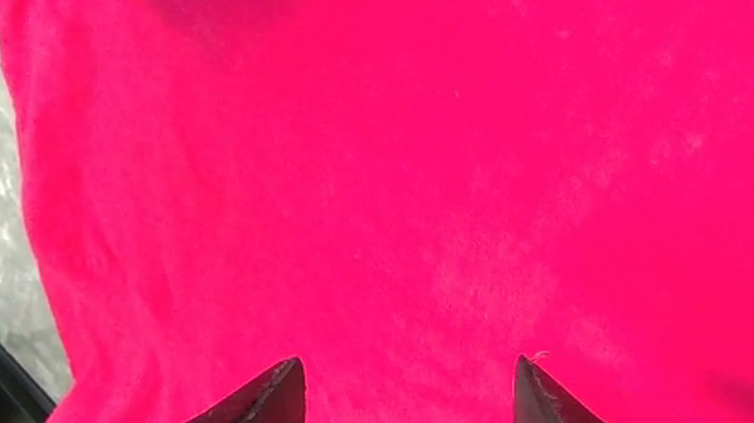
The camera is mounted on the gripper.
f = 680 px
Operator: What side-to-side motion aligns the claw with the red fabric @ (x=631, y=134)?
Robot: Lining my fingers up with the red fabric @ (x=631, y=134) takes a sideways move of 5.7cm to the right.
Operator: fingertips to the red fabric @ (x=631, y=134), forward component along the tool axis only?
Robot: The approach depth from the fingertips to the red fabric @ (x=631, y=134) is about 6.1cm.
